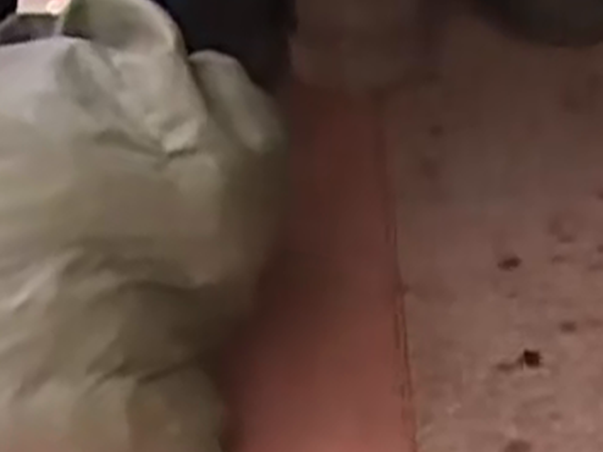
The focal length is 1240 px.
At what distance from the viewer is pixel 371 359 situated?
1437 mm

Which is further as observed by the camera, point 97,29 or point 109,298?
point 97,29

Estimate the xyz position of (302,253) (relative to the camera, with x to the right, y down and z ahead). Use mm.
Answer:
(1, 30, 1368)

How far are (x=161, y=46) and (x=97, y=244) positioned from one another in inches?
9.14

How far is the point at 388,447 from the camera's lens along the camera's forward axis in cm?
131.3

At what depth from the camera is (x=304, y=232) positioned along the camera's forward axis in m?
1.36

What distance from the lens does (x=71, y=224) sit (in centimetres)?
111.4

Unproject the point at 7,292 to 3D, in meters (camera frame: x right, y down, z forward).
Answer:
(-0.267, 0.060, 1.111)

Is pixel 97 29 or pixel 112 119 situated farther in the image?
pixel 97 29

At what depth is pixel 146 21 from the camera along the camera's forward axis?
126.6 centimetres

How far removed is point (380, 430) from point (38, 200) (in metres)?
0.46

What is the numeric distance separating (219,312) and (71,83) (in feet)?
0.89

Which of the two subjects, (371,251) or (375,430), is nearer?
(375,430)

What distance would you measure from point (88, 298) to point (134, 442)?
0.14 m

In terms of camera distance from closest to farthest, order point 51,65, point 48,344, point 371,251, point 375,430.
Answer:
point 48,344 → point 51,65 → point 375,430 → point 371,251

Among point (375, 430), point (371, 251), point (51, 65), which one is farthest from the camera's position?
point (371, 251)

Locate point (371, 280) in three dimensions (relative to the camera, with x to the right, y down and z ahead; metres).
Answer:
(0.082, 0.064, 1.475)

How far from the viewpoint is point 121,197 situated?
3.672ft

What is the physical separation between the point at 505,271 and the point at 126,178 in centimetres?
66.5

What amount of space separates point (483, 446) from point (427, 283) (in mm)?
300

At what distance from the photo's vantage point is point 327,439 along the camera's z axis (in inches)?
51.94

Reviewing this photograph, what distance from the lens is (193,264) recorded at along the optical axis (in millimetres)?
1187

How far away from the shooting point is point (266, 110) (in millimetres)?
1268
